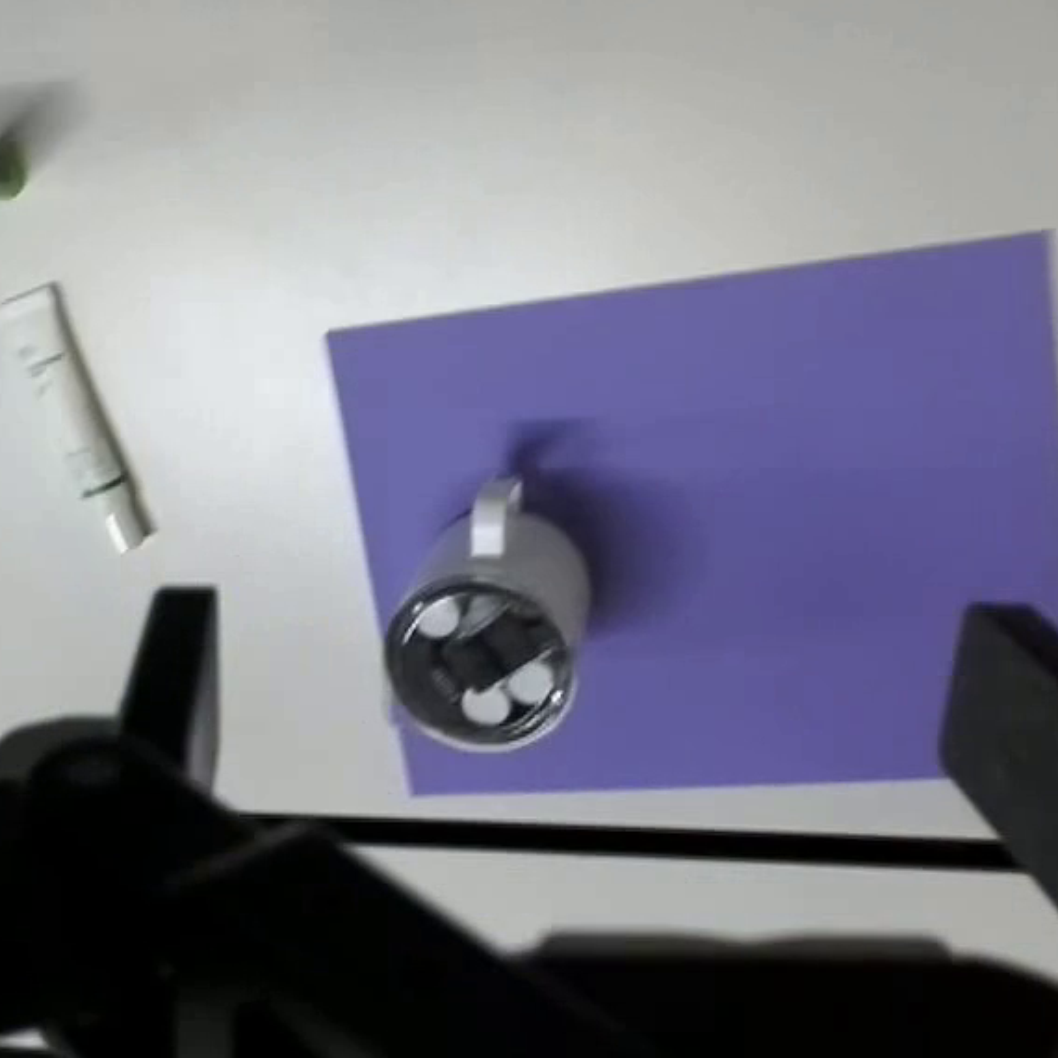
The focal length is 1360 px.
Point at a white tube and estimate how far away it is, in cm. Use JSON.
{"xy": [36, 331], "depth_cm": 70.4}
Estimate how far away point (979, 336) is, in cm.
60.0
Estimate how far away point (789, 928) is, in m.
0.712
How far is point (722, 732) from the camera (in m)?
0.682
